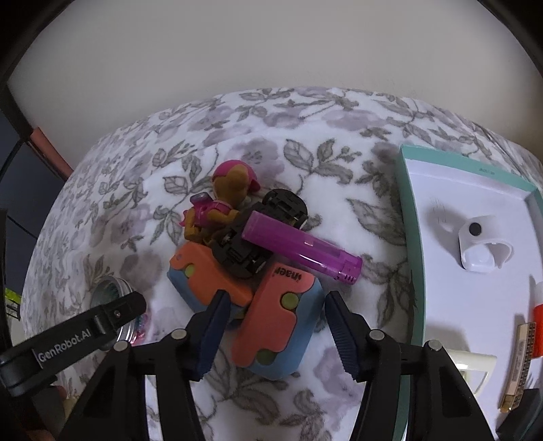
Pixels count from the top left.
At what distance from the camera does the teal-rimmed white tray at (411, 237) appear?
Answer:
122 mm.
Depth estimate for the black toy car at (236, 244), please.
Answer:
131 mm.
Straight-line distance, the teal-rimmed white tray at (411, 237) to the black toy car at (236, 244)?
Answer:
118 mm.
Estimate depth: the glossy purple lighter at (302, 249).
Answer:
127 mm.
